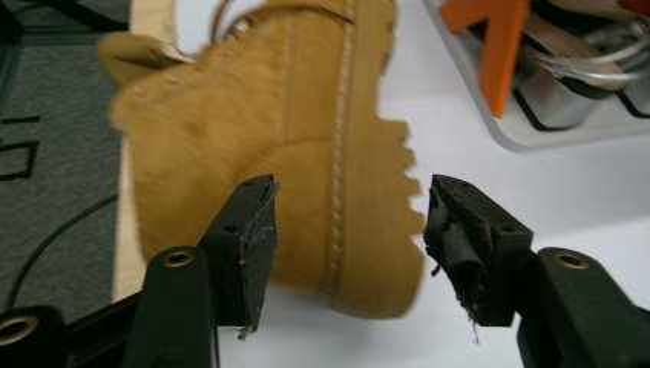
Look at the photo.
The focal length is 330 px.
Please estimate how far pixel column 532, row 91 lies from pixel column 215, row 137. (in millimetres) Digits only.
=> 276
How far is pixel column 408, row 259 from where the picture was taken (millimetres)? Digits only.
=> 156
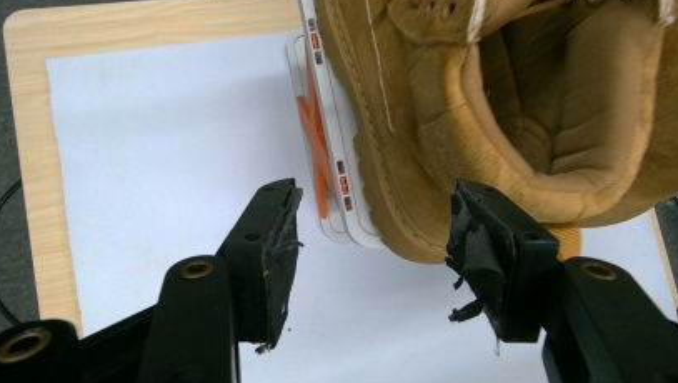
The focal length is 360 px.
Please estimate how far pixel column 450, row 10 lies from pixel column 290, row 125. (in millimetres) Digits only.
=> 295
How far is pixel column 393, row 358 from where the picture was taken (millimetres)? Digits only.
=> 421
